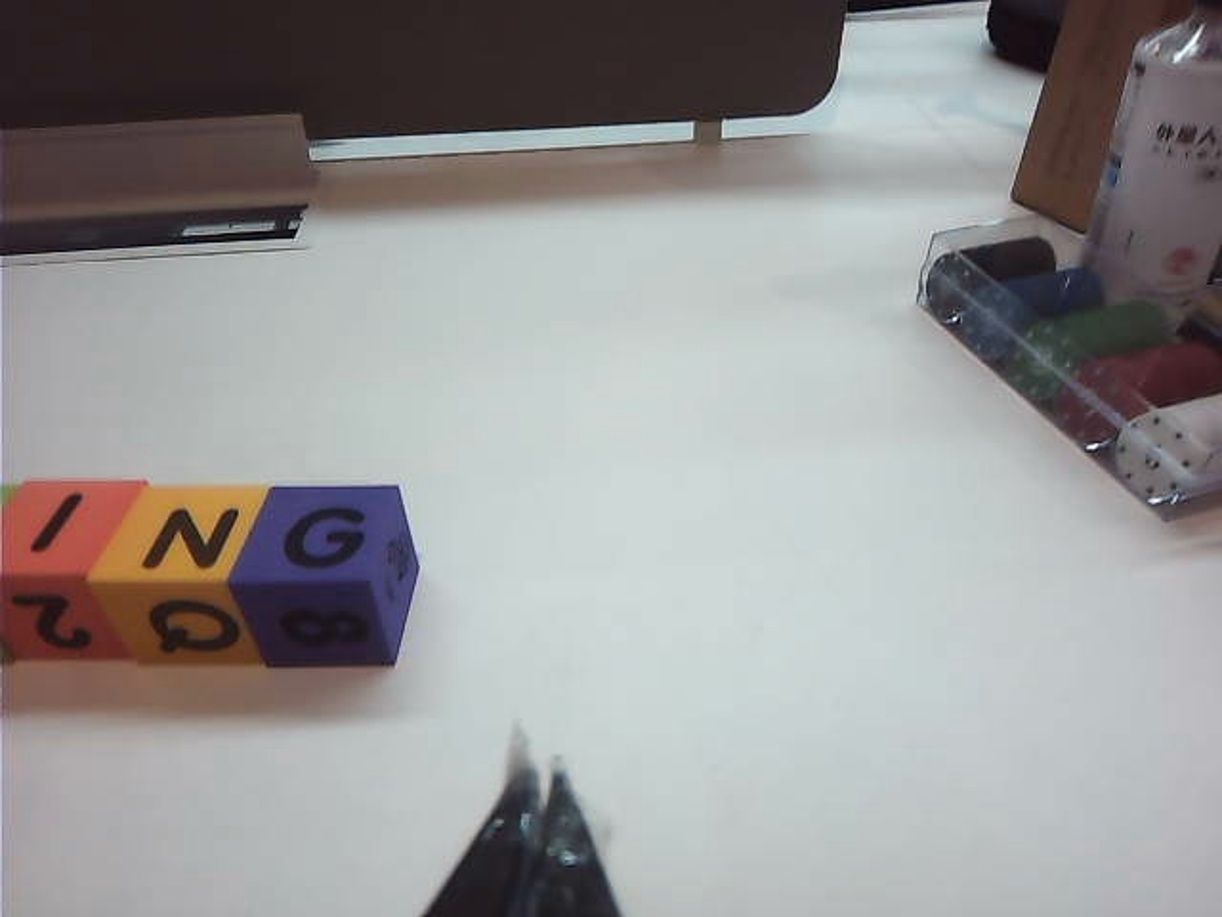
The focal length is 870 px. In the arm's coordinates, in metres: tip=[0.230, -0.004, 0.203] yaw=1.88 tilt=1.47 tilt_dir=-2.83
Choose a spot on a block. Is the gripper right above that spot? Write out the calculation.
Block: at (325, 574)
Spot straight below the gripper: below the picture
Offset right in the picture: about -0.108 m
Offset up in the picture: about 0.169 m
Picture right, in the arm's axes = (cos(yaw), sin(yaw)) = (cos(1.88), sin(1.88)) = (-0.304, 0.953)
Picture up, in the arm's axes = (-sin(yaw), cos(yaw)) = (-0.953, -0.304)
Move = offset right * picture right + offset up * picture up = -0.108 * (-0.304, 0.953) + 0.169 * (-0.953, -0.304) = (-0.128, -0.154) m
Target = tip + move = (0.230, -0.004) + (-0.128, -0.154) = (0.102, -0.158) m
Distance to move = sqrt((-0.128)^2 + (-0.154)^2) = 0.200 m
Lined up (within 0.02 m)? 0.200 >= 0.02, so no
